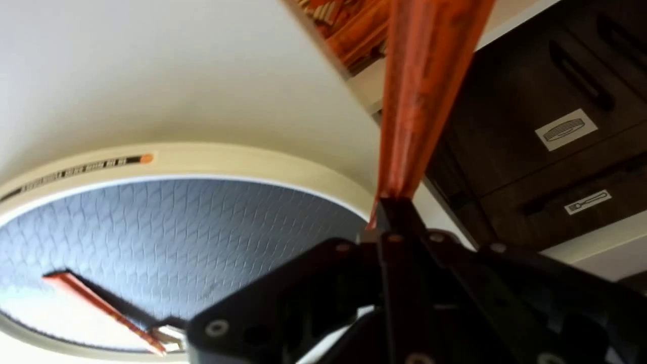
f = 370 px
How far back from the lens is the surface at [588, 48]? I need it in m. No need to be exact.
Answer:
The camera is separated from the surface at [588, 48] by 0.79 m.
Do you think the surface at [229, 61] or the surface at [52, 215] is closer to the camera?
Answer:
Between the surface at [52, 215] and the surface at [229, 61], the nearer to the camera turns out to be the surface at [229, 61].
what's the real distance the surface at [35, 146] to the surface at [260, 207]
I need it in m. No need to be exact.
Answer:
A string stretched from the surface at [35, 146] to the surface at [260, 207] would measure 0.17 m.
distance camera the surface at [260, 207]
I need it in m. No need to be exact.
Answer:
The depth at the surface at [260, 207] is 0.33 m.
